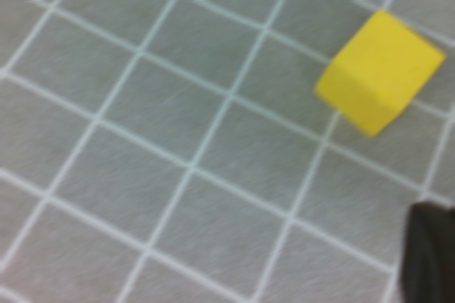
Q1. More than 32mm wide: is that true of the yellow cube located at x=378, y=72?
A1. Yes.

